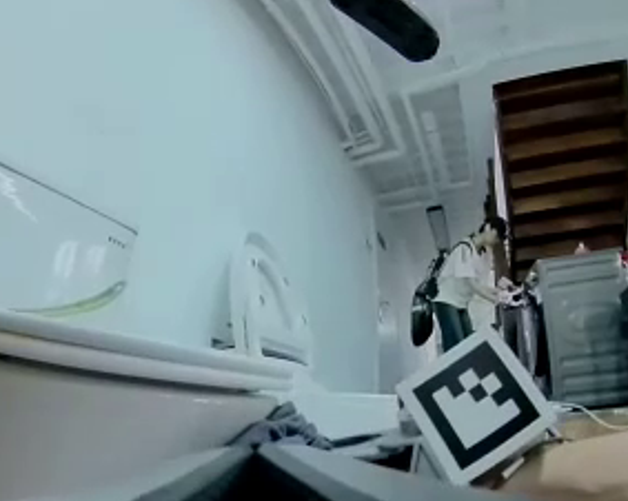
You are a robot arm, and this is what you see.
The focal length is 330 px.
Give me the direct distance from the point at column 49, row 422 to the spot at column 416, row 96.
9.5 feet.
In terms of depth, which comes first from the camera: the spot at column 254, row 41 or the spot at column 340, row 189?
The spot at column 254, row 41.
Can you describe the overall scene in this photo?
The photo shows an indoor space with pale walls, seen at a tilted, low angle. A person stands in the background near a grey cabinet-like object, with brown slatted steps or shelves above. In the foreground are a black-and-white patterned marker, some grey fabric-like material and the dark edges of what seems to be the gripper.
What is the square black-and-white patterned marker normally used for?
It is normally used as a visual marker that helps a camera work out position and orientation.
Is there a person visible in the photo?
Yes, in the background.
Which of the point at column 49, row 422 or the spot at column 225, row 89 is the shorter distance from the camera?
The point at column 49, row 422.
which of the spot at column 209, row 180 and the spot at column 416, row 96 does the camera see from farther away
The spot at column 416, row 96.
